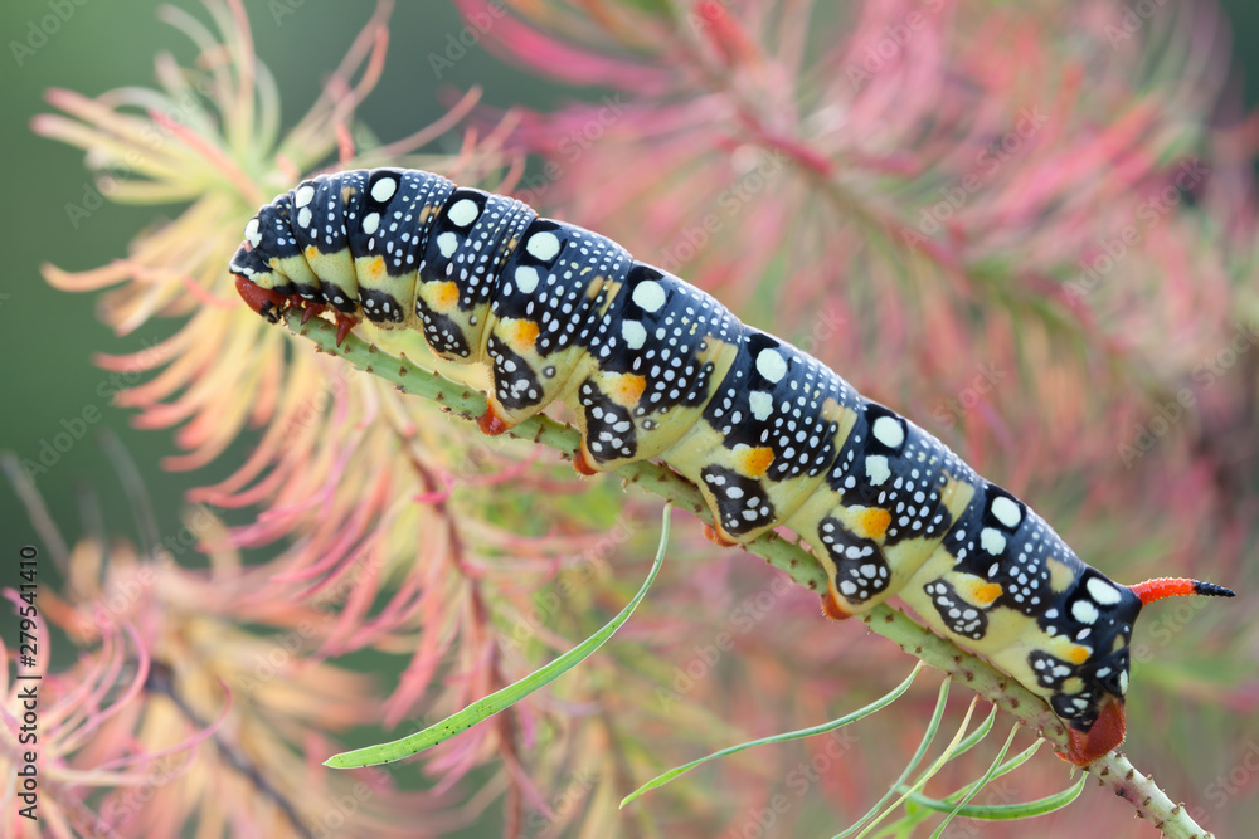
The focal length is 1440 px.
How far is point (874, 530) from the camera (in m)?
0.137
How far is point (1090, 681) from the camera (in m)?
0.138
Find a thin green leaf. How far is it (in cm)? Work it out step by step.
Location: (502, 694)
Edge pixels: (334, 767), (664, 556)
Size in the image = √((664 − 334)² + (767 − 556)²) = 392 px
True size ≈ 2.9 cm
Distance = focal length × true size ÷ size in the image = 1440 × 2.9 ÷ 392 = 10.7 cm
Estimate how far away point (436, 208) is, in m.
0.133
